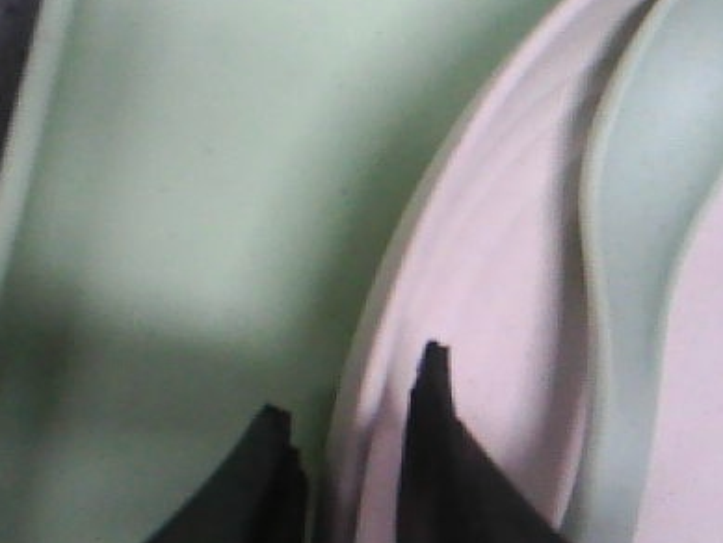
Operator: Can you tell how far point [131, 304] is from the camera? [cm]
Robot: 12.3 centimeters
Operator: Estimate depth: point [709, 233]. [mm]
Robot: 191 millimeters
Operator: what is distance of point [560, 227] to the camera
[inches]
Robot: 6.3 inches
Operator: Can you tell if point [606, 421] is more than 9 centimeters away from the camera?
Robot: Yes
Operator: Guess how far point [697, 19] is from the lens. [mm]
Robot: 161 millimeters
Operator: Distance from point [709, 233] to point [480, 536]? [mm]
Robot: 124 millimeters
